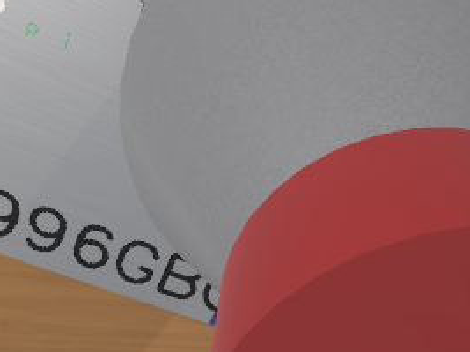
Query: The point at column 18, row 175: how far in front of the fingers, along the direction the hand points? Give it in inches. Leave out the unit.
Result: 4.0
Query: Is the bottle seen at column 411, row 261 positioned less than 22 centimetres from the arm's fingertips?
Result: Yes.
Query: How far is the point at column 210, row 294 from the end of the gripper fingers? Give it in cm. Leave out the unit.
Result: 12.6
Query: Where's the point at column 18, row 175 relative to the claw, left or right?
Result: left
